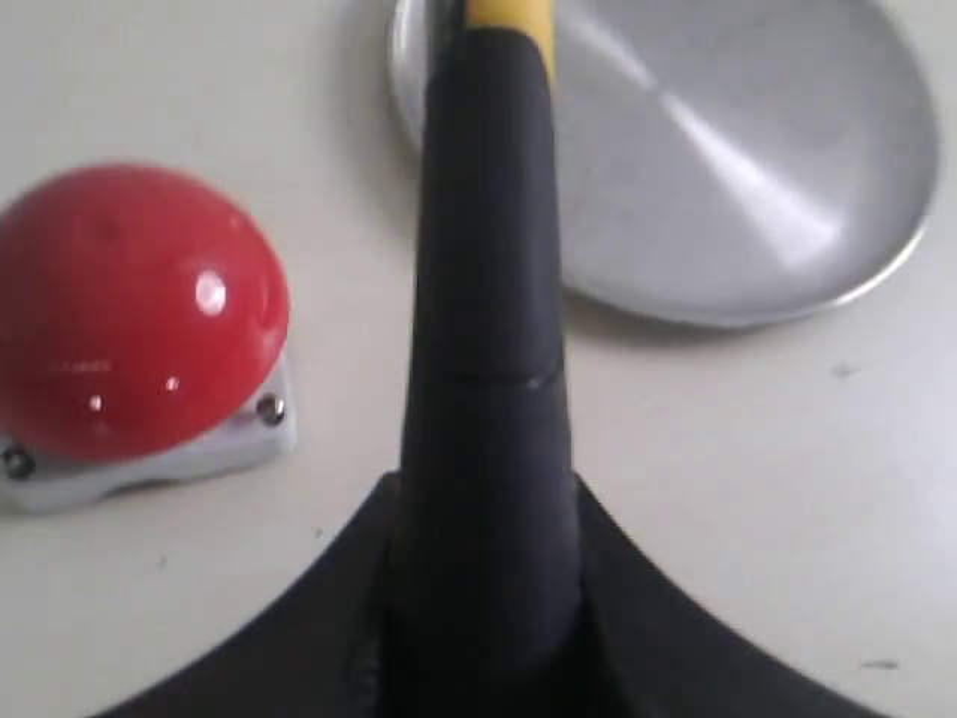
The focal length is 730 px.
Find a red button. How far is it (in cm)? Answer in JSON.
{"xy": [144, 295], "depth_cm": 18.7}
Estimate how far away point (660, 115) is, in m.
0.346
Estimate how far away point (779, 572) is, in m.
0.257
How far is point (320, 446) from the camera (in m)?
0.257
